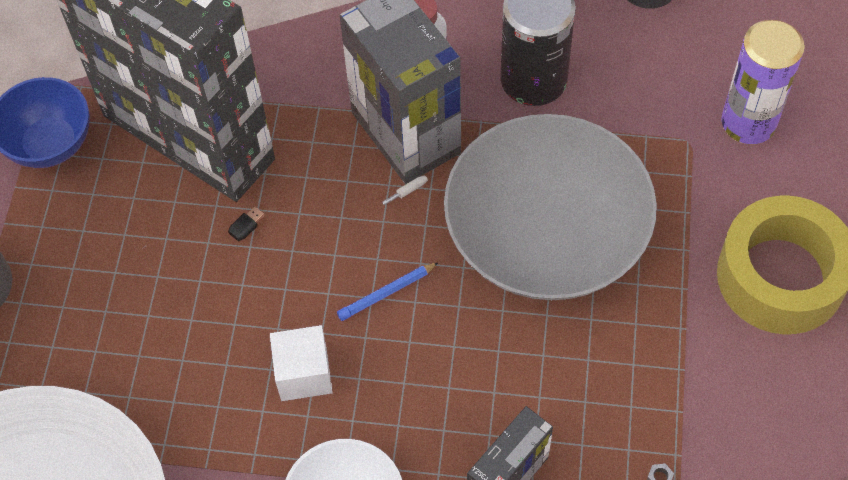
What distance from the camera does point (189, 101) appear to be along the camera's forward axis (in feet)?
4.014

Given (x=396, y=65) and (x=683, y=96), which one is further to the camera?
(x=683, y=96)

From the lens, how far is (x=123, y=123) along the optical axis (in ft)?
4.519

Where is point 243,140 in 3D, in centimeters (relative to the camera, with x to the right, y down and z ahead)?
(-16.4, -9.0, 129.1)

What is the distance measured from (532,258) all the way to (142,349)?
0.363 meters

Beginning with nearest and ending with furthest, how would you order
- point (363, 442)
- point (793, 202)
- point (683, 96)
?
point (363, 442) < point (793, 202) < point (683, 96)

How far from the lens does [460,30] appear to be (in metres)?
1.439

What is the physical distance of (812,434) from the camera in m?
1.227

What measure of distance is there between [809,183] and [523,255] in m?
0.283

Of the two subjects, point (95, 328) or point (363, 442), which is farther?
point (95, 328)

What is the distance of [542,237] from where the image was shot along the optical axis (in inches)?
51.91

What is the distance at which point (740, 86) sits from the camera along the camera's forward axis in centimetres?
130.0

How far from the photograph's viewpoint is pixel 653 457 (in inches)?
48.01

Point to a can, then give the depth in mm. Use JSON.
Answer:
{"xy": [762, 81], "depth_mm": 1272}

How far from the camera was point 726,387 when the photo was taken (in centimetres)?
125.0

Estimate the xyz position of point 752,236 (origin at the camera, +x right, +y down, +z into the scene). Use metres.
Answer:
(0.296, -0.003, 1.283)

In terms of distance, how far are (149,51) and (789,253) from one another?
1.979ft

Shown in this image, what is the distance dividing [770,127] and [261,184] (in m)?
0.485

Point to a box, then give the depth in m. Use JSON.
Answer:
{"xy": [178, 82], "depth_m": 1.206}
